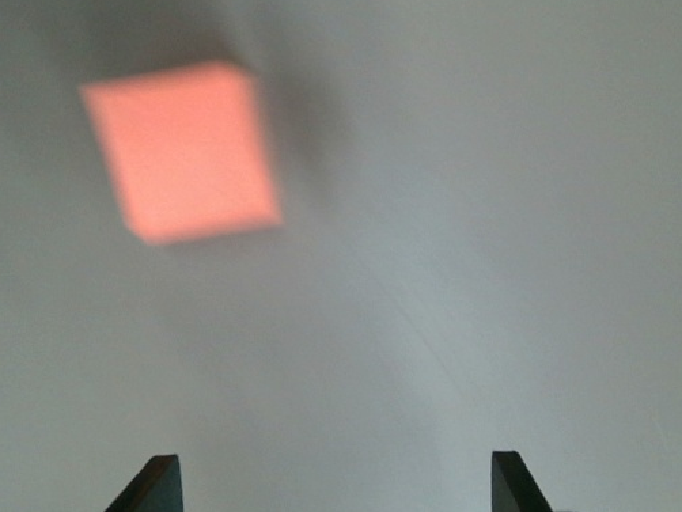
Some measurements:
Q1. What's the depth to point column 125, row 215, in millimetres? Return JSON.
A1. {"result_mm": 281}

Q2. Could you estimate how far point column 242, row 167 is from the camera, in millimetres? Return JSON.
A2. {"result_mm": 237}

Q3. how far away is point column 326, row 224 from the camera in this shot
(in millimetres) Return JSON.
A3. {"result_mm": 290}

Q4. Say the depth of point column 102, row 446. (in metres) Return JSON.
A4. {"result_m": 0.317}

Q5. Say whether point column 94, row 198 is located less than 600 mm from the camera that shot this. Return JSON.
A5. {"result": true}

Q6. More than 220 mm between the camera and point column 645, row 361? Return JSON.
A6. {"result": true}

